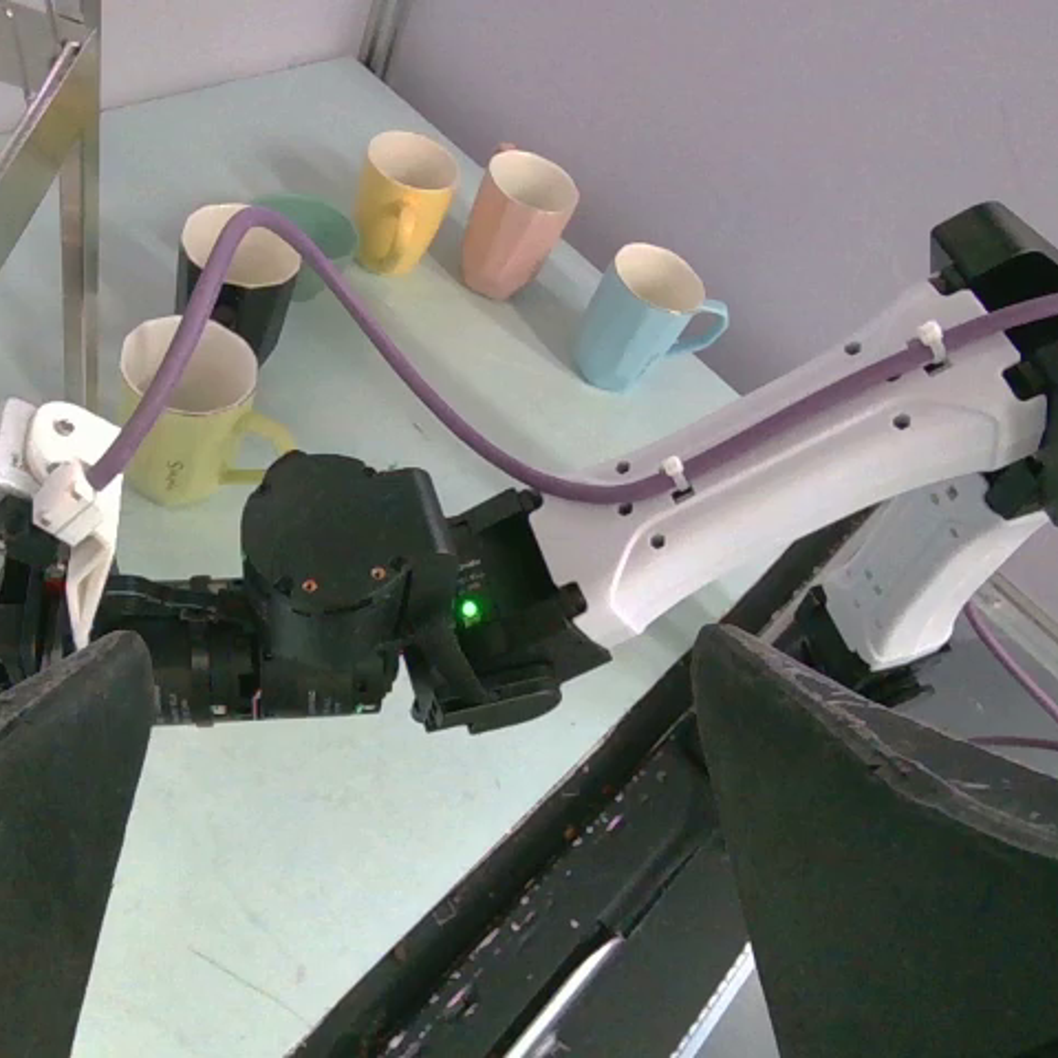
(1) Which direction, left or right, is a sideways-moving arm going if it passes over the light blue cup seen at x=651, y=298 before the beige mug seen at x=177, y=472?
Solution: Left.
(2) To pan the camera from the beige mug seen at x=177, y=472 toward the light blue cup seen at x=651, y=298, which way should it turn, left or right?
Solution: Right.
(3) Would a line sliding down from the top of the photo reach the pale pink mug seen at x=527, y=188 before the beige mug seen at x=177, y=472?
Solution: Yes.
